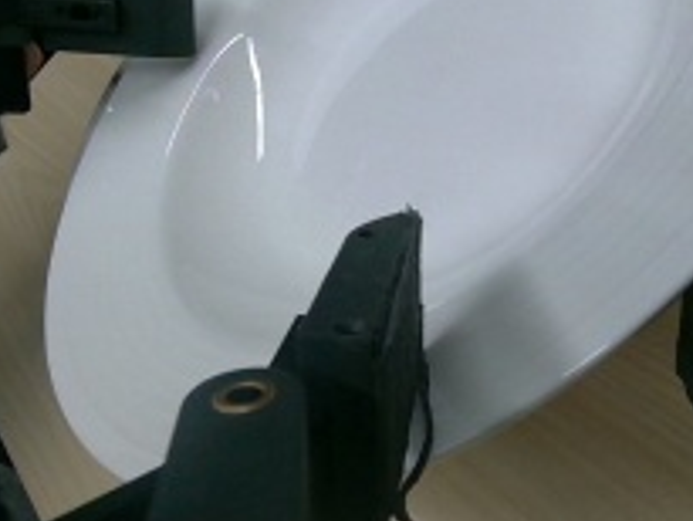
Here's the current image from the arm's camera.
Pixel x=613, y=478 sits 6.3 inches from the camera.
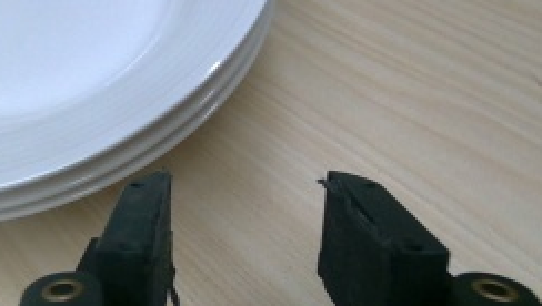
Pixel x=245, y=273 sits 6.5 inches from the camera.
